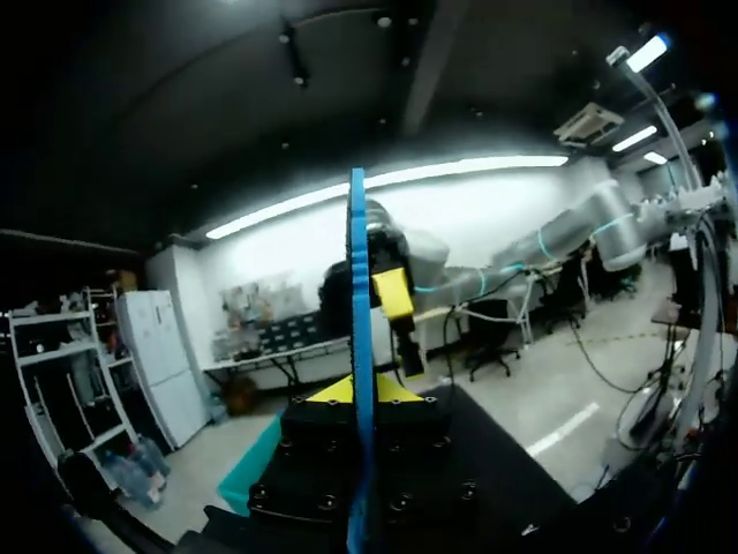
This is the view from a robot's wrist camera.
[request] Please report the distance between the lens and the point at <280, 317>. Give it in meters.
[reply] Around 2.85 metres.
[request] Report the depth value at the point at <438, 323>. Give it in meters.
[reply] Around 3.21 metres.
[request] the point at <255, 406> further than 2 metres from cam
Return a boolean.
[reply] True
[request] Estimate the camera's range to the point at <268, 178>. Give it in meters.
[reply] Around 2.82 metres.
